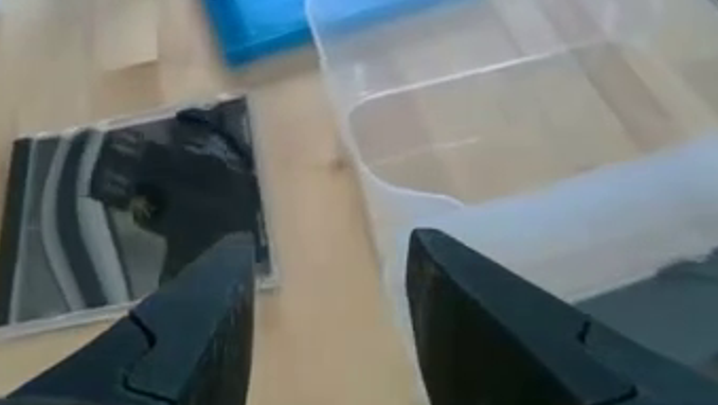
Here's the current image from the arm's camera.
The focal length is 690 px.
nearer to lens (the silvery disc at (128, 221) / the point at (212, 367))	point at (212, 367)
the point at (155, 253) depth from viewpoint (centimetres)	34
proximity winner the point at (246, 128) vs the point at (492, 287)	point at (492, 287)
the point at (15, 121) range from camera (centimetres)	40
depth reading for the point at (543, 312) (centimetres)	8
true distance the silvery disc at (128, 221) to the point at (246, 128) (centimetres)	8
